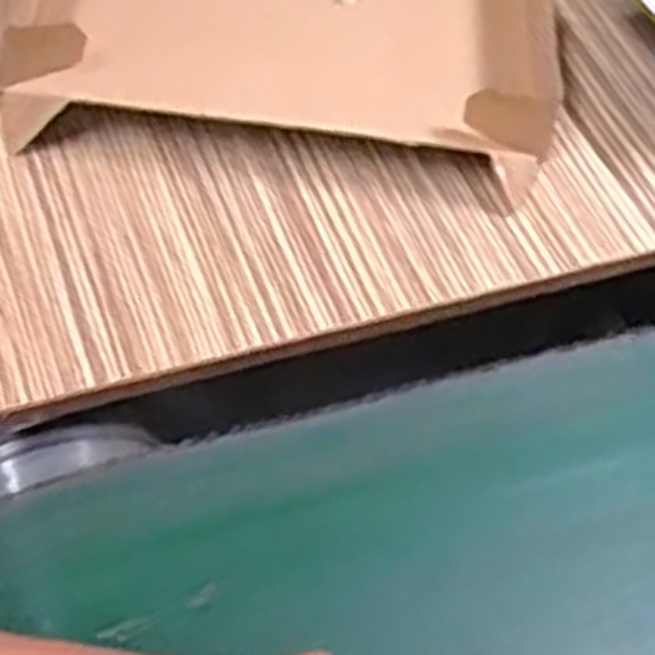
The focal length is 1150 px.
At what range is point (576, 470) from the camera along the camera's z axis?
596 millimetres

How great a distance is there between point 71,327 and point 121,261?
4.6cm

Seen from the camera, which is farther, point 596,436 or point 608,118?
point 608,118

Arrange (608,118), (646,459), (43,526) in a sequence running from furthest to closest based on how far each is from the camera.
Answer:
(608,118) > (646,459) > (43,526)

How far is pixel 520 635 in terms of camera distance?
54.8 cm

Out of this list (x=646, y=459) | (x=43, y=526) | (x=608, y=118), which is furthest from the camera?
(x=608, y=118)

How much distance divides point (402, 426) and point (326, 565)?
82mm

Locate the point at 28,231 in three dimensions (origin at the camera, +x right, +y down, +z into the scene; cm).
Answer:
(-15.4, -4.9, 58.5)

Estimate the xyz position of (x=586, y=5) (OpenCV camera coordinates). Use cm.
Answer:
(16.7, -20.8, 73.6)

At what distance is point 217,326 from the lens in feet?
1.853

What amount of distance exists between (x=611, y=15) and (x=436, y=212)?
22.0 cm

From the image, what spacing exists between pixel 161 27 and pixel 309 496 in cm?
29.8

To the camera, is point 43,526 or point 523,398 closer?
point 43,526

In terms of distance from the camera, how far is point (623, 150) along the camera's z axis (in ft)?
2.193

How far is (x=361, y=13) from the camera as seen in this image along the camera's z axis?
708 mm

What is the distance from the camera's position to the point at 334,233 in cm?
60.2

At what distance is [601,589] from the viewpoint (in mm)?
565

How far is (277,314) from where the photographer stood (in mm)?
574

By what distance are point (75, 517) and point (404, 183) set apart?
0.247 m

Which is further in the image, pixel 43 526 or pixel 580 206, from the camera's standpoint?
pixel 580 206

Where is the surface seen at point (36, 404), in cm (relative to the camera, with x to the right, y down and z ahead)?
(-13.2, 3.5, 52.2)

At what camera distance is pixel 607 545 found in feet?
1.895

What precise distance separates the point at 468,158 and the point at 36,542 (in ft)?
1.001
